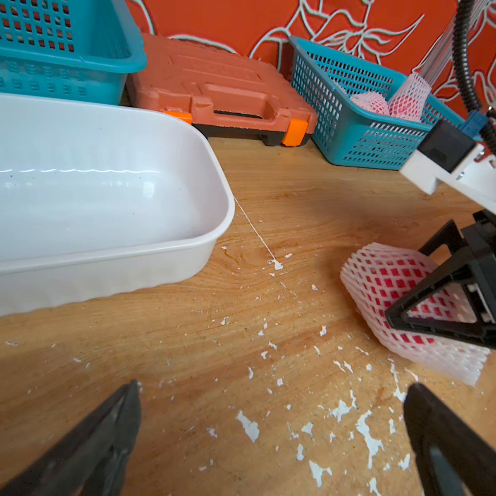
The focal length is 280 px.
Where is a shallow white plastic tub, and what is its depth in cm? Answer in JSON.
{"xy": [41, 202], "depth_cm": 24.0}
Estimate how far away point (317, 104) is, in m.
0.465
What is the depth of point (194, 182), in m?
0.286
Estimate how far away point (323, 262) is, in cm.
31.7
